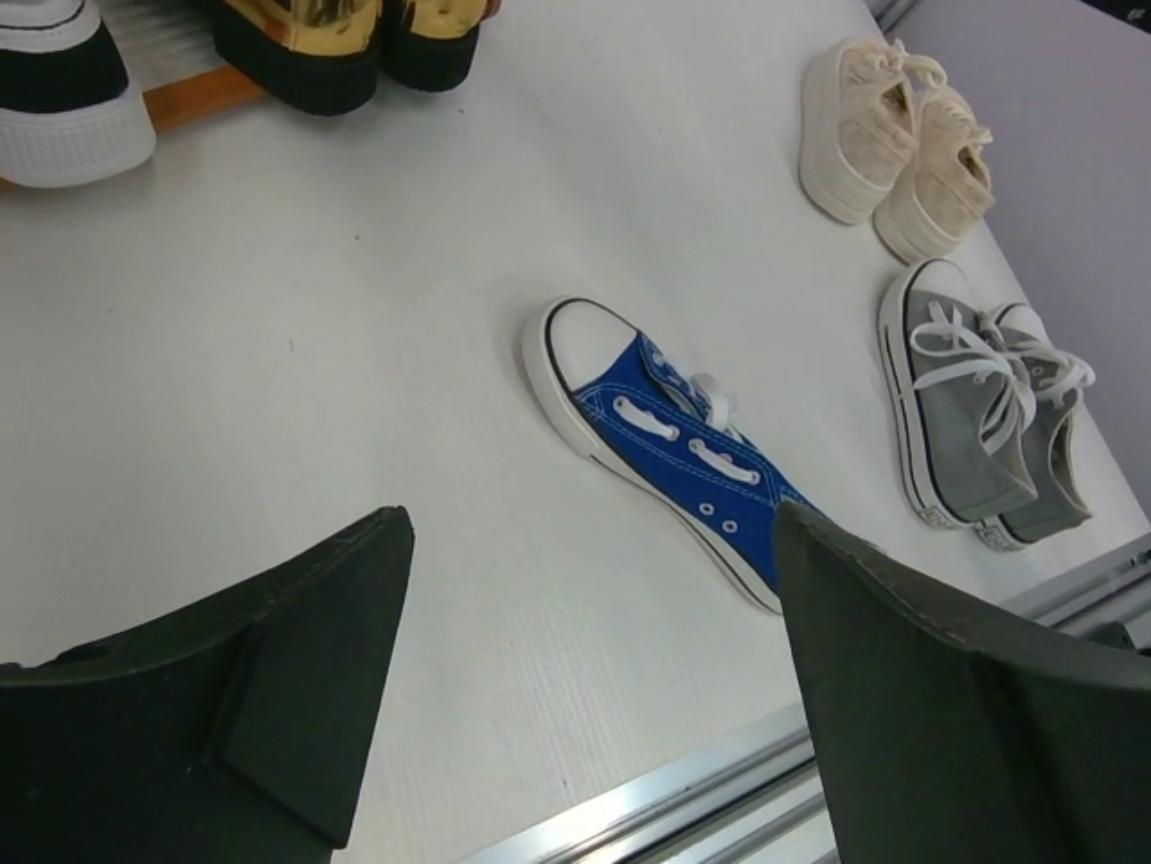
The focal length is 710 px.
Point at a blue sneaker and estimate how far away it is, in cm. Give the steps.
Location: (657, 427)
Opposite edges: (639, 485), (719, 391)
Span in pixels = sqrt((719 - 639)^2 + (485 - 391)^2) = 123 px
Physical span ≈ 7.4 cm
Distance = focal length * physical span / span in pixels = 710 * 7.4 / 123 = 42.7 cm
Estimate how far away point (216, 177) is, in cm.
40.1
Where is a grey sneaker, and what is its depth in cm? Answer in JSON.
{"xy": [961, 395], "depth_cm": 54.5}
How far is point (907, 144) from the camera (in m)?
0.604
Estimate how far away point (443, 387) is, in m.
0.413
